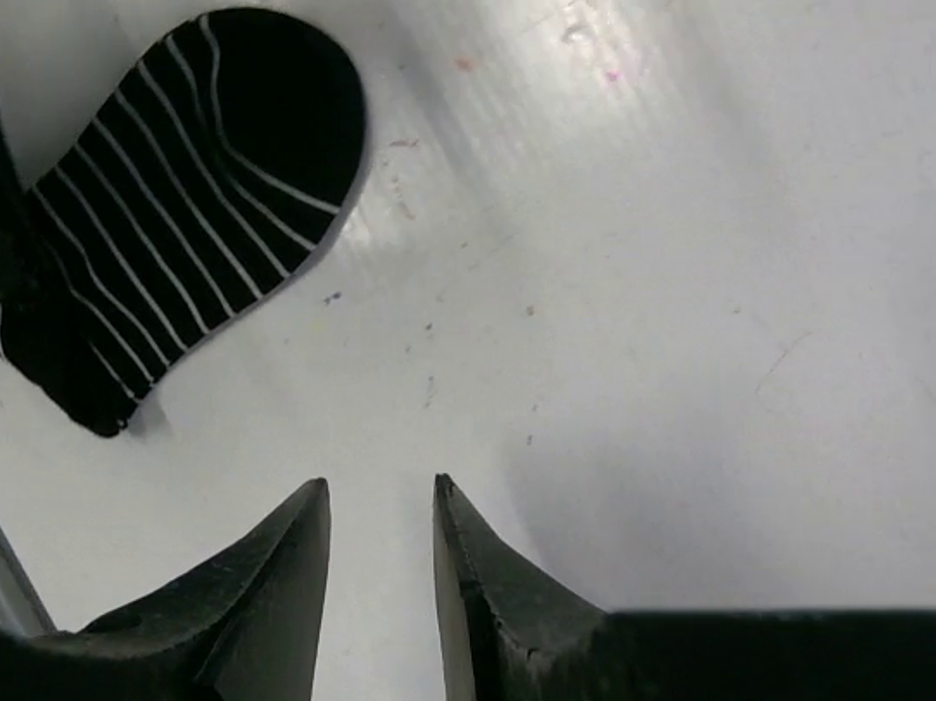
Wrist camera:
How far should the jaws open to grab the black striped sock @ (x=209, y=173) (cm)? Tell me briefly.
Best guess: 8.4 cm.

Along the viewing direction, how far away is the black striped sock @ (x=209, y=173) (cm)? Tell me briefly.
21.8 cm or so.

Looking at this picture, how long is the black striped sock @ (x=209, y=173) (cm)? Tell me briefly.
It's 15.3 cm long.

